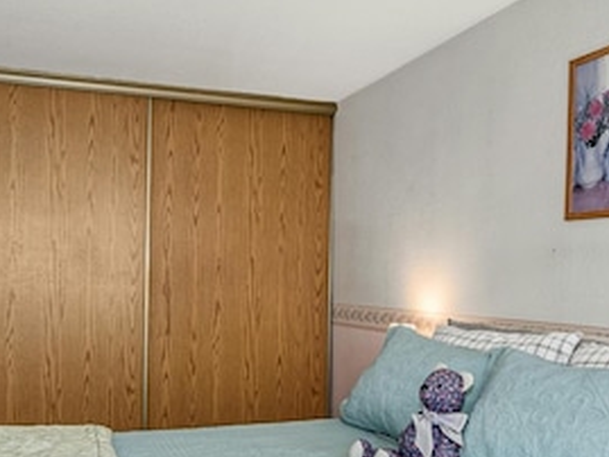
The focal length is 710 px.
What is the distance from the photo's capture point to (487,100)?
300 cm

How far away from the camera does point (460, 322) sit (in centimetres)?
302

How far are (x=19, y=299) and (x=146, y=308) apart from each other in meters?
0.69

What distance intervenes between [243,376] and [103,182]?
4.67 feet

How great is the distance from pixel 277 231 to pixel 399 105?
115 centimetres

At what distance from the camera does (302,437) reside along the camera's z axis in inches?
95.9

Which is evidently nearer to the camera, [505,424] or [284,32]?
[505,424]

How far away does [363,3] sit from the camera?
2.90 meters

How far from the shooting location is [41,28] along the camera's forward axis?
318cm

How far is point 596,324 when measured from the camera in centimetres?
236

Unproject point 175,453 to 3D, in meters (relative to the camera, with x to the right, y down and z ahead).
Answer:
(-0.41, 0.72, 2.20)

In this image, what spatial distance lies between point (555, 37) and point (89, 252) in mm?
2629

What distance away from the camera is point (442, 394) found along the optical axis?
6.72 ft

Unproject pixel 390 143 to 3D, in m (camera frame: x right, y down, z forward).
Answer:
(0.45, -0.44, 3.78)

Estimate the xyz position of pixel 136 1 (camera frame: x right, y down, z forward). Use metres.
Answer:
(-0.67, -0.90, 2.87)

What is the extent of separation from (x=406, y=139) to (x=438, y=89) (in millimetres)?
344

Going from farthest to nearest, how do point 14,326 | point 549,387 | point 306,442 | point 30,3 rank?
point 14,326, point 30,3, point 306,442, point 549,387

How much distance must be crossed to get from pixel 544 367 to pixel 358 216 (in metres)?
2.27

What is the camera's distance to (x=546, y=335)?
2319mm

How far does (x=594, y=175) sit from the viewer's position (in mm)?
2415

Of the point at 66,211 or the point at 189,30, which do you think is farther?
the point at 66,211

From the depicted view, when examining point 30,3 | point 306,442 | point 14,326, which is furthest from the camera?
point 14,326

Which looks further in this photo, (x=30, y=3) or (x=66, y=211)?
(x=66, y=211)
